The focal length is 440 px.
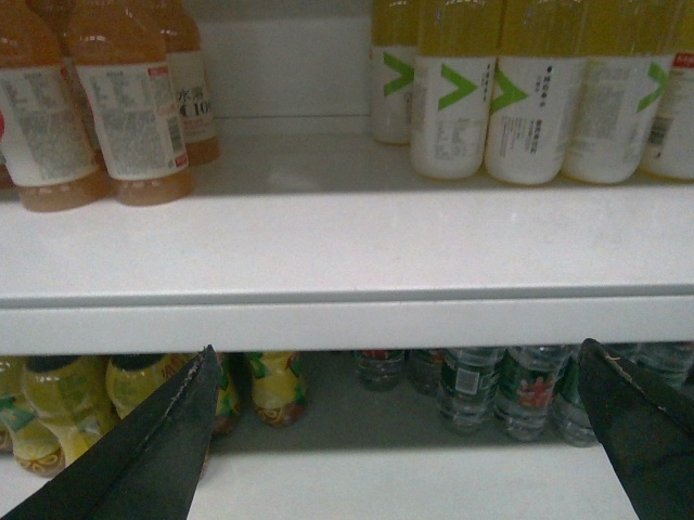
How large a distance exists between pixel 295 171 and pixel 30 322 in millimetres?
252

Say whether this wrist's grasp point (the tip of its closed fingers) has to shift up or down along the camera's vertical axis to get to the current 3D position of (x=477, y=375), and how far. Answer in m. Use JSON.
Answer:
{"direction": "down", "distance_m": 0.086}

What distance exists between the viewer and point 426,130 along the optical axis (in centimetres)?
37.3

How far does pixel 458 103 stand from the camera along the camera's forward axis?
0.35 metres

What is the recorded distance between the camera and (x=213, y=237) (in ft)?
1.03

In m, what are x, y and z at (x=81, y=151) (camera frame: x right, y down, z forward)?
(-0.221, -0.097, 0.351)

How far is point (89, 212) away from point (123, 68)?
117 mm

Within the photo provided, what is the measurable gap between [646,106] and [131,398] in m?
0.48

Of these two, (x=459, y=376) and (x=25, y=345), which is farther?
(x=459, y=376)

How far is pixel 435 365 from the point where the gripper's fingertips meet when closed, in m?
0.45

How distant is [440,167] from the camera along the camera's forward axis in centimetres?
38.3

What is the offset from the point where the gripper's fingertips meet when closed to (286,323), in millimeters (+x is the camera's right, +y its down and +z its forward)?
(-49, 8, 155)

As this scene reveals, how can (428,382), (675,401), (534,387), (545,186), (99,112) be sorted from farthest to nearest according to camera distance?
(428,382), (534,387), (545,186), (99,112), (675,401)

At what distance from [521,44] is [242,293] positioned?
27.6 centimetres

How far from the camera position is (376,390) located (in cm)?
56.5

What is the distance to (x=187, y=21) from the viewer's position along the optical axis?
0.40m

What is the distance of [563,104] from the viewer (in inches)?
13.31

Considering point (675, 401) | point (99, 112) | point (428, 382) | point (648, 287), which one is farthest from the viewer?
point (428, 382)

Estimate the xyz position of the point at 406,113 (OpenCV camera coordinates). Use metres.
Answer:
(0.053, -0.169, 0.466)

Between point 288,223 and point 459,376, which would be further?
point 459,376

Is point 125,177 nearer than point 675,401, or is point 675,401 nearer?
point 675,401

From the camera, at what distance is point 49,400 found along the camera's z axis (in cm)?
37.6

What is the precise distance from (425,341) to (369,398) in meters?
0.32

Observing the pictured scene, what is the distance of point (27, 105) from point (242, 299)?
225mm

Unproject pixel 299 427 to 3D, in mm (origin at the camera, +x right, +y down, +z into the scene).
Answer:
(-67, 187, 521)

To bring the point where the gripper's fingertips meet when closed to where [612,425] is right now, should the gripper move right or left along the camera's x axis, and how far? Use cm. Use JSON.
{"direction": "right", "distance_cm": 4.3}

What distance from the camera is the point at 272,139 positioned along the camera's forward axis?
1.719 ft
